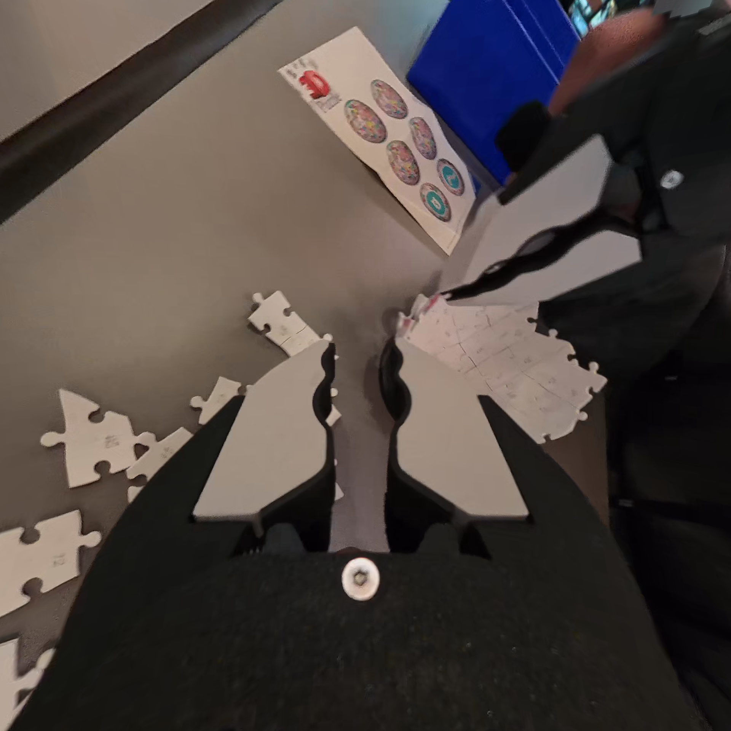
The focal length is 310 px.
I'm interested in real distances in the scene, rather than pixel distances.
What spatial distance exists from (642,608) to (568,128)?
0.512 ft

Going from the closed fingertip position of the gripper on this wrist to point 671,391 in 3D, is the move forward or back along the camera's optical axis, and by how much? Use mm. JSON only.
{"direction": "forward", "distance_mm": 253}

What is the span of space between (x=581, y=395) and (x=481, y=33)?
1.151 feet

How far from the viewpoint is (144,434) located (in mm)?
141

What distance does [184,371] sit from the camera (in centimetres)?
16.2

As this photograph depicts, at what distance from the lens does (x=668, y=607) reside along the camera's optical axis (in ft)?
1.15

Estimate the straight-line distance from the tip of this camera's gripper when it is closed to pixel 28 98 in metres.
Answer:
0.21

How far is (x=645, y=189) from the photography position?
0.14m

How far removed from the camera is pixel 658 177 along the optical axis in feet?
0.41

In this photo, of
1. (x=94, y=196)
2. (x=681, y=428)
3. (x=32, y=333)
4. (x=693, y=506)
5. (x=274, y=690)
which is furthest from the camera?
(x=681, y=428)

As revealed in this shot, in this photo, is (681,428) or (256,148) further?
(681,428)

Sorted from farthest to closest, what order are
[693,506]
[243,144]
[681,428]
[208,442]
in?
[681,428] → [693,506] → [243,144] → [208,442]

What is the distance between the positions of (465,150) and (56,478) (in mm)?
481

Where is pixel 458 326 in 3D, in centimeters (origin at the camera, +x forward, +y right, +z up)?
(25.6, 7.8, 3.3)

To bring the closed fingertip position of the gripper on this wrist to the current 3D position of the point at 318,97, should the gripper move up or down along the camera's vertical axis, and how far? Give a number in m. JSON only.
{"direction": "up", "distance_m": 0.220}

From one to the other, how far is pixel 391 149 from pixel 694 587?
560 mm

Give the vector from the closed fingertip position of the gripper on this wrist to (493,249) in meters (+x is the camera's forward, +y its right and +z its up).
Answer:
(0.014, 0.067, 0.050)

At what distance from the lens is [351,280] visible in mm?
238

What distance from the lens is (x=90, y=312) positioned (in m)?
0.14

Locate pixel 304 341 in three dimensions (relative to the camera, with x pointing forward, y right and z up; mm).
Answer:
(202, -40, 16)

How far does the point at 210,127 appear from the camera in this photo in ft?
0.66

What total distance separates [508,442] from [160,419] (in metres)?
0.16

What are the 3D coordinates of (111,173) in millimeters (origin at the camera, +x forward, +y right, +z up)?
(164, -136, 103)

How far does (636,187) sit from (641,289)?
26.5 cm

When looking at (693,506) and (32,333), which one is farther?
(693,506)

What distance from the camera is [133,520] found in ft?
0.20

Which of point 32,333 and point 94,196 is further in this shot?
point 94,196
